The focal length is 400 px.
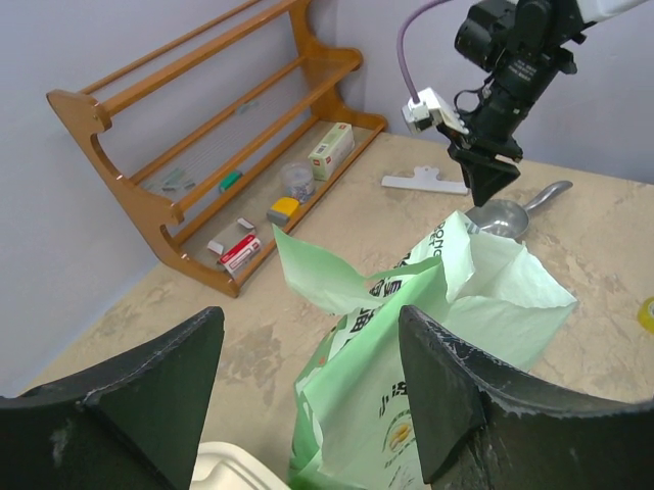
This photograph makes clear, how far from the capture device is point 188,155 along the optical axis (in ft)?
2.061

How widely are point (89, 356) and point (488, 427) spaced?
65.4 centimetres

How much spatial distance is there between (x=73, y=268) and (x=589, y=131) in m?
0.835

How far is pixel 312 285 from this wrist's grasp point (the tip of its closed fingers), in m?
0.184

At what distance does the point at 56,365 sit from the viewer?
580mm

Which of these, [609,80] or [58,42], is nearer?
[58,42]

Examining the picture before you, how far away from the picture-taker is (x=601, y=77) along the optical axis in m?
0.580

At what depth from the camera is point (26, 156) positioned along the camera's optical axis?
0.498 meters

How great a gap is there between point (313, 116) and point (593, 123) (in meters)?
0.548

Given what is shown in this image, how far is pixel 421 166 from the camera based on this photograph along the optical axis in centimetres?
73.9

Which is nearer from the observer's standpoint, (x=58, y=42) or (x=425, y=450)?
(x=425, y=450)

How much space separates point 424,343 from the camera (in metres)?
0.110

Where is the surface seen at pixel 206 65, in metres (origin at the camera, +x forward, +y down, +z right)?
(0.662, -0.307, -0.210)

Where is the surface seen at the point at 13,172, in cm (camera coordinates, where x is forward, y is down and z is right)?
(49.2, -9.6, -39.9)

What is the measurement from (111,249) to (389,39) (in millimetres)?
603

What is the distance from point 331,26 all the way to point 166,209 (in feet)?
1.673

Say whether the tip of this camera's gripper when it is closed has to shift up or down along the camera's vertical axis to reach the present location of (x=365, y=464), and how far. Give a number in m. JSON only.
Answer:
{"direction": "down", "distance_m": 0.111}

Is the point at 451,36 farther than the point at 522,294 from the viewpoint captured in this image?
Yes

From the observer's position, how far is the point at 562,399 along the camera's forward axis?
6.5cm

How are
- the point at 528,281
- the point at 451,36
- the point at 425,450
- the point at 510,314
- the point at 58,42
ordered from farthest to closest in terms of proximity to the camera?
the point at 451,36 > the point at 58,42 > the point at 528,281 > the point at 510,314 > the point at 425,450

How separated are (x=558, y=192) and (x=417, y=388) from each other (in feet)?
2.043

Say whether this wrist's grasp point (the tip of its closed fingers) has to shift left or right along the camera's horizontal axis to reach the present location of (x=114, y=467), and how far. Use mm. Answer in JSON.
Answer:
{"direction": "left", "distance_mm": 32}

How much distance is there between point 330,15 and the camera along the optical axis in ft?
2.484

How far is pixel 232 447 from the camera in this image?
0.375 meters

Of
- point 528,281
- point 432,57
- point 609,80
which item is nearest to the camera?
point 528,281

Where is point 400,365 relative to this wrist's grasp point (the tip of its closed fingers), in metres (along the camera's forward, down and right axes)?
(0.084, 0.044, 0.048)

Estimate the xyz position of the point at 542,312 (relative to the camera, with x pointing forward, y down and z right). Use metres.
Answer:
(0.262, 0.043, 0.140)
